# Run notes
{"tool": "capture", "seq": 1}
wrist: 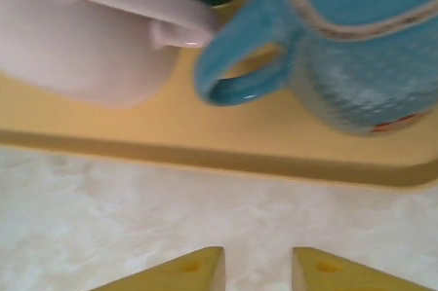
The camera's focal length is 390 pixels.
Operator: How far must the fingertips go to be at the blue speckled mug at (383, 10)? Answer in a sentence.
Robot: The fingertips are 6.9 cm from the blue speckled mug at (383, 10).
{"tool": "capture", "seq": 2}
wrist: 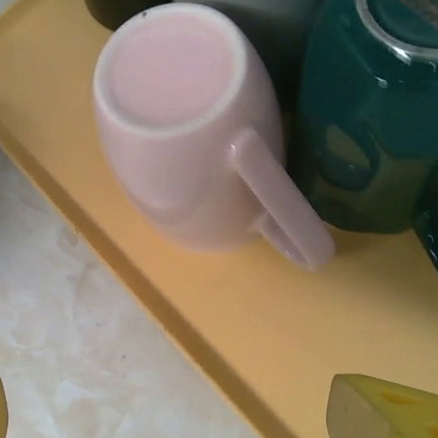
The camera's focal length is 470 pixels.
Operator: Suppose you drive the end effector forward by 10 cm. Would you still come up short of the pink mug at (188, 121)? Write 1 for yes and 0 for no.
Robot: 0
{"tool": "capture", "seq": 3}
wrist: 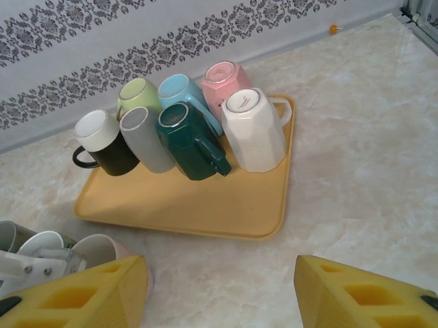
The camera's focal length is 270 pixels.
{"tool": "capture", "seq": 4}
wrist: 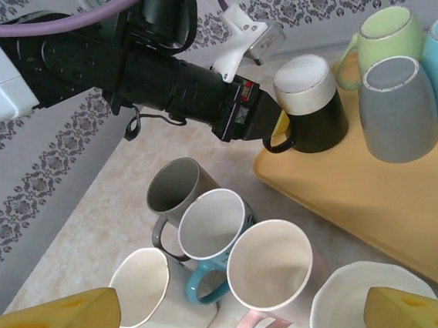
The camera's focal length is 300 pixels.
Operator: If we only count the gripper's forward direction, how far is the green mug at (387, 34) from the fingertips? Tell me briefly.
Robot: About 30.7 cm.
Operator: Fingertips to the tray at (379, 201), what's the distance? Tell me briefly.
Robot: 30.0 cm in a straight line.
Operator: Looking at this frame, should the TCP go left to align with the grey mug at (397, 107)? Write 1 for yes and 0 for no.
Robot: 0
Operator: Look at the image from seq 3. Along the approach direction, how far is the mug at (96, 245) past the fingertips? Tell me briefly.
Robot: 18.5 cm along the approach axis.
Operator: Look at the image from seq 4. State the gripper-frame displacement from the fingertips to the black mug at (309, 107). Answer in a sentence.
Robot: It's 8.1 cm to the right, 0.3 cm up and 29.4 cm forward.
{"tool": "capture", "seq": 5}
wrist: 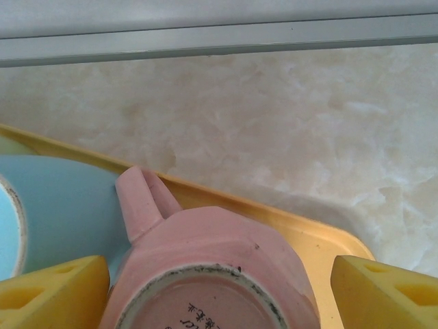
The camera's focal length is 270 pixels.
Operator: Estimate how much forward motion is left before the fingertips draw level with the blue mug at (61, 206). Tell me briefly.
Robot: Around 1.3 cm forward.
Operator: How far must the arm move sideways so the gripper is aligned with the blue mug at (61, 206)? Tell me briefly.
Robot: That's 5.8 cm to the left.
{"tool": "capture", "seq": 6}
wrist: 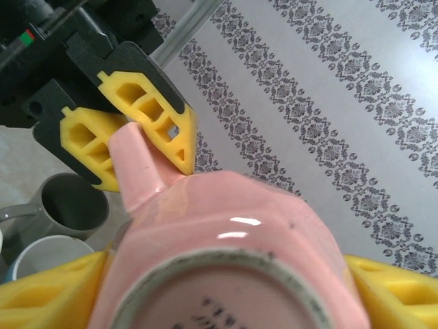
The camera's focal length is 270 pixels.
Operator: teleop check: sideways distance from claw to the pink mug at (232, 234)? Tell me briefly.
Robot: It comes to 0.2 cm to the right.
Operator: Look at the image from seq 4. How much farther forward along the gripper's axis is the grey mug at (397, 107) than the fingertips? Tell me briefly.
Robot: 23.8 cm more.
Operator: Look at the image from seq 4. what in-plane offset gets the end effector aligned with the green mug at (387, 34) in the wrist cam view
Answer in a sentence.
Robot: The offset is 16.5 cm to the right and 8.1 cm up.
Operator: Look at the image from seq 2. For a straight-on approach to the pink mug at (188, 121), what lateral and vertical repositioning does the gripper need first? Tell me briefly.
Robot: Go 0.7 cm to the right and 3.6 cm up.
